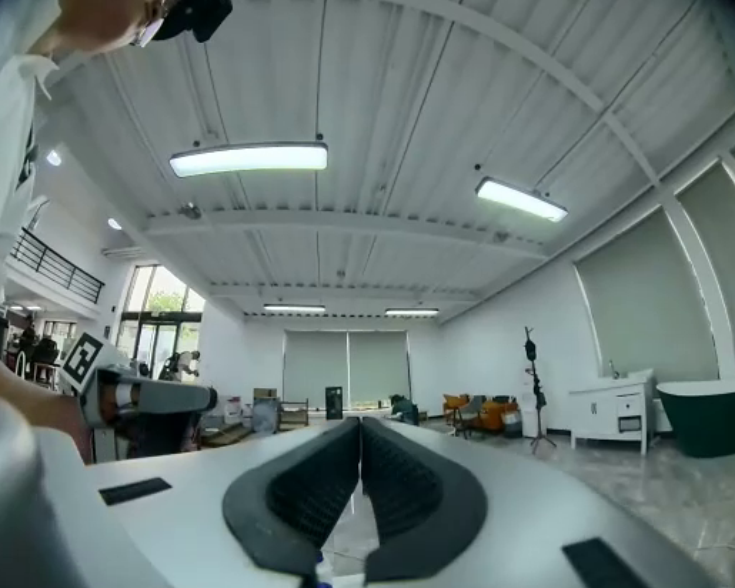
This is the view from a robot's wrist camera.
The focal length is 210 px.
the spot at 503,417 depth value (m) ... 3.06
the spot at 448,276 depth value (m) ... 3.84
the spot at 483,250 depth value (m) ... 3.08
